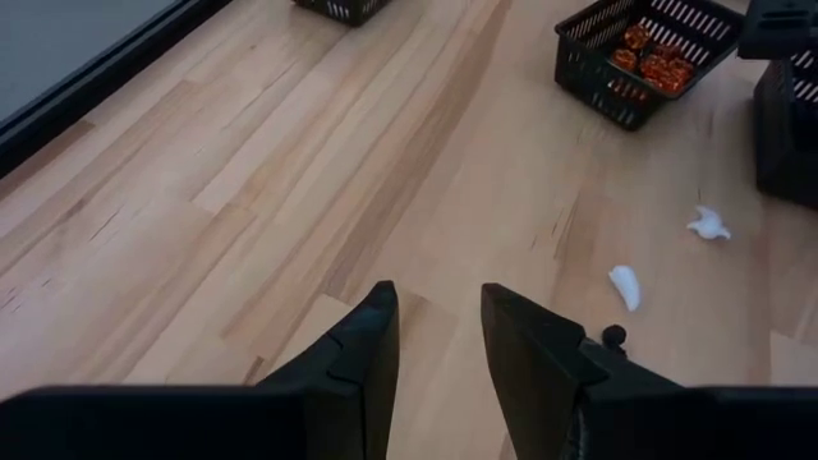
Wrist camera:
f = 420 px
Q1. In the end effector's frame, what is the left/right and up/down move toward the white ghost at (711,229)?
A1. It's 21.3 centimeters right and 4.6 centimeters down in the gripper's frame.

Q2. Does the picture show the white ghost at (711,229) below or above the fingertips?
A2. The white ghost at (711,229) appears above the fingertips in the picture.

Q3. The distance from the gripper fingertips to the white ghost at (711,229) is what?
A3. The gap is 29.1 centimeters.

